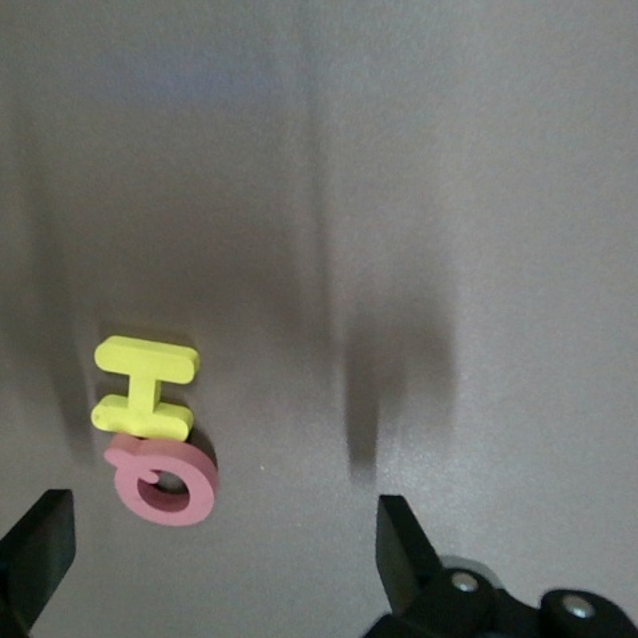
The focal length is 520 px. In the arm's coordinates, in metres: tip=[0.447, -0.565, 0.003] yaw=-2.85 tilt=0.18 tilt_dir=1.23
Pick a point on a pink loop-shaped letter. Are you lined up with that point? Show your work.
Pink loop-shaped letter: at (162, 483)
Spot straight below the gripper: (231, 503)
Gap right in the image ≈ -0.021 m
Gap up in the image ≈ 0.009 m
Image right, in the arm's axes = (cos(yaw), sin(yaw)) = (cos(-2.85), sin(-2.85)) = (-0.958, -0.287)
Image up, in the arm's axes = (-sin(yaw), cos(yaw)) = (0.287, -0.958)
Move = gap right × image right + gap up × image up = -0.021 × (-0.958, -0.287) + 0.009 × (0.287, -0.958) = (0.023, -0.003) m
Target = tip + move = (0.447, -0.565) + (0.023, -0.003) = (0.470, -0.568) m
Length of the move = √(0.023² + (-0.003)²) = 0.023 m
Lined up (within 0.02 m)? 0.023 ≥ 0.02, so no
